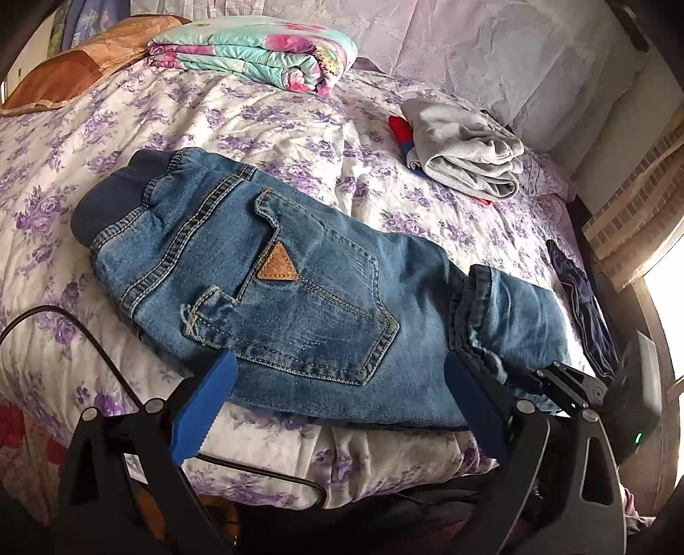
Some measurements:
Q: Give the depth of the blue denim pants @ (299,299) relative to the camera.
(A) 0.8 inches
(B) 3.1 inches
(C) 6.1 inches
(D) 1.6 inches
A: C
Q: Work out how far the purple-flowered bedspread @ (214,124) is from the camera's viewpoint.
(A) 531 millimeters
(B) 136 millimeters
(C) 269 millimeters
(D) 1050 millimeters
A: C
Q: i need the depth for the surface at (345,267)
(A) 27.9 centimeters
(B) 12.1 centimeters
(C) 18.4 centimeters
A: C
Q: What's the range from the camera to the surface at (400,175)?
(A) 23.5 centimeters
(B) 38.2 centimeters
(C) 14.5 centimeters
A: B
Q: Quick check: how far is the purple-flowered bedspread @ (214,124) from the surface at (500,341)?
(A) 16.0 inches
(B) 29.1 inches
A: A
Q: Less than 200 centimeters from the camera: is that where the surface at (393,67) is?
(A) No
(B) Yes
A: B
